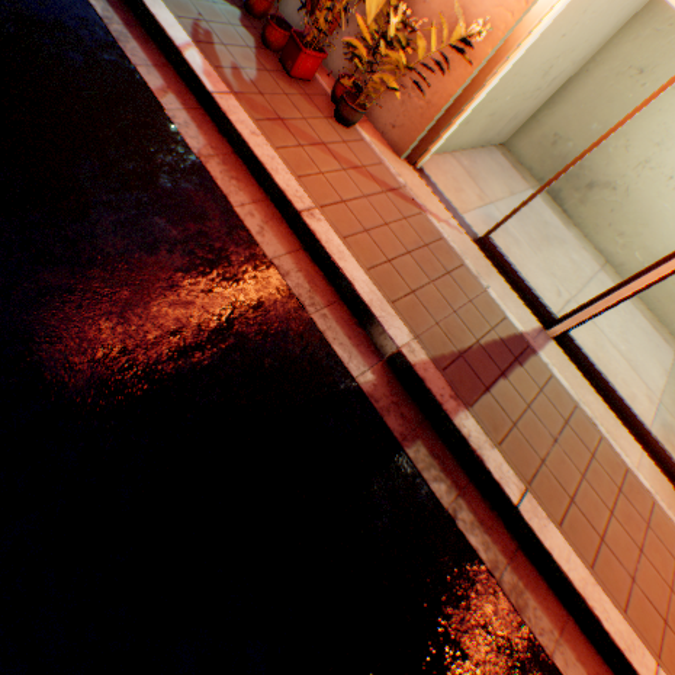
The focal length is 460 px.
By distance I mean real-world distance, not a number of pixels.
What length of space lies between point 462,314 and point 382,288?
2.99 feet

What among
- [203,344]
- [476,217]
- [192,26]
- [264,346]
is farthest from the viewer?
[476,217]

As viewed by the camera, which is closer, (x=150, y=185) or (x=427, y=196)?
(x=150, y=185)

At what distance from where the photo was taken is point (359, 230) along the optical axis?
411 centimetres

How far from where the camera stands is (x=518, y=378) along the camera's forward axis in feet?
14.2

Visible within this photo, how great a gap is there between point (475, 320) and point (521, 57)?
2884 mm

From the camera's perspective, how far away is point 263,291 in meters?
3.43

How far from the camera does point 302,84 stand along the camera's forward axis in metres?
4.86

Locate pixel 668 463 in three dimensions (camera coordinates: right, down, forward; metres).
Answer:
(3.21, 1.20, 4.84)

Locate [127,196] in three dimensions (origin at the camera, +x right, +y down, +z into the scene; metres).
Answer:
(-1.50, -1.01, 3.15)

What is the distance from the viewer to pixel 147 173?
335 cm

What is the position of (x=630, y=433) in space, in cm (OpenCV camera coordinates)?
(290, 93, 490)

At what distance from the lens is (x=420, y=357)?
3.71 meters

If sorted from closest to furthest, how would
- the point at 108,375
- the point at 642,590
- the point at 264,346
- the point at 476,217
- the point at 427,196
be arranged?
the point at 108,375, the point at 264,346, the point at 642,590, the point at 427,196, the point at 476,217

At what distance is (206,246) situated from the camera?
334cm

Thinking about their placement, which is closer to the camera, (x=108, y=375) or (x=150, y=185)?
(x=108, y=375)

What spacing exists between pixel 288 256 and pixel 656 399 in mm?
4691

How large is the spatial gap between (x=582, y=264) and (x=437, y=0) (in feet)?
13.0

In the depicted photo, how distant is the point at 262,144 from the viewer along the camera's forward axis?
3.94 metres

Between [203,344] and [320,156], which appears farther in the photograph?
[320,156]

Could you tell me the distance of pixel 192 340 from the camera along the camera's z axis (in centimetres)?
291

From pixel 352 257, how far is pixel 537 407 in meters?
2.11

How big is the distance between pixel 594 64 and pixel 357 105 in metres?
3.81
